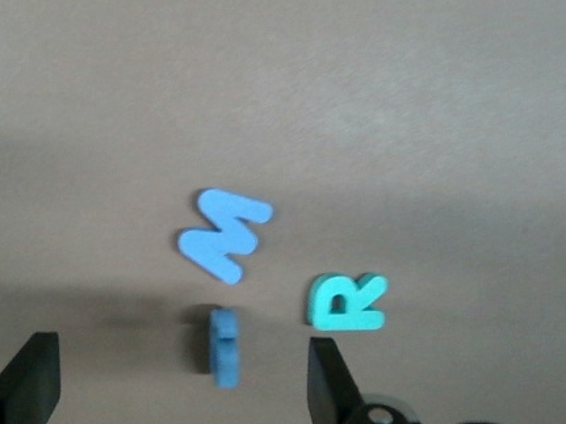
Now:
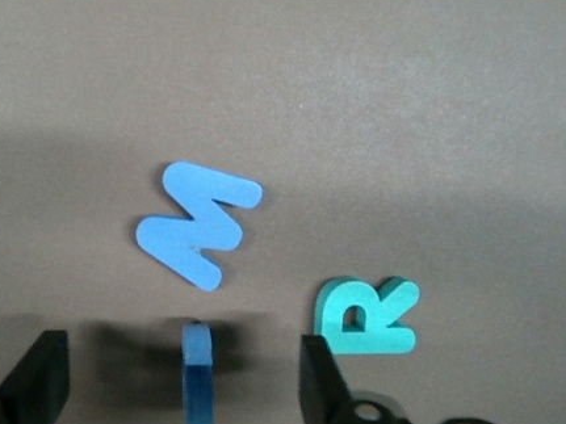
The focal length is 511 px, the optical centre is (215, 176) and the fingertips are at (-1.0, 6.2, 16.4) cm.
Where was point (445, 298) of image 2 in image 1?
[407, 287]
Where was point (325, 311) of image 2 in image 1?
[316, 299]
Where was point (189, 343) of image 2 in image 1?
[216, 324]
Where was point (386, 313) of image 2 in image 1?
[362, 299]
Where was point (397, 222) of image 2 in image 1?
[372, 231]
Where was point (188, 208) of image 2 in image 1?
[217, 223]
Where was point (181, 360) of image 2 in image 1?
[209, 336]
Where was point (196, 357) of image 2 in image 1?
[225, 331]
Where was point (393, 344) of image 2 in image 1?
[367, 323]
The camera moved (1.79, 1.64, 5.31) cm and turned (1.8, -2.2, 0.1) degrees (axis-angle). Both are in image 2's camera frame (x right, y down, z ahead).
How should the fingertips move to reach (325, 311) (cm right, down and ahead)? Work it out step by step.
Same point in image 1: (316, 299)
Lens distortion: small, but the shift is too small to rely on once the turn is undone
Estimated depth ~ 16.9 cm
Right of the camera = (x - centre x) * depth / focal length = (325 - 215) * 16.9 / 511 = 3.6 cm
Down from the camera = (y - centre y) * depth / focal length = (311 - 176) * 16.9 / 511 = 4.5 cm
From the fingertips = (right, down, depth) - fingertips = (3.6, 4.5, 16.9) - (-1.0, 6.2, 16.4) = (4.6, -1.7, 0.5) cm
Would closing now pinch that exact spot? maybe
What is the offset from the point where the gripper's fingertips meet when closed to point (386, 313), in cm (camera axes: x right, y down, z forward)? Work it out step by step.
Same point in image 1: (362, 299)
Lens distortion: small
Corrected for the turn = (362, 299) rotated by (-1.8, 2.2, -0.1) degrees = (385, 317)
Shift in y = 317 - 313 = 4 px, too small to triangulate
Estimated depth ~ 17.1 cm
Right of the camera = (x - centre x) * depth / focal length = (386 - 215) * 17.1 / 511 = 5.7 cm
Down from the camera = (y - centre y) * depth / focal length = (313 - 176) * 17.1 / 511 = 4.6 cm
From the fingertips = (right, down, depth) - fingertips = (5.7, 4.6, 17.1) - (-1.0, 6.2, 16.4) = (6.7, -1.6, 0.7) cm
Would closing now pinch that exact spot? no
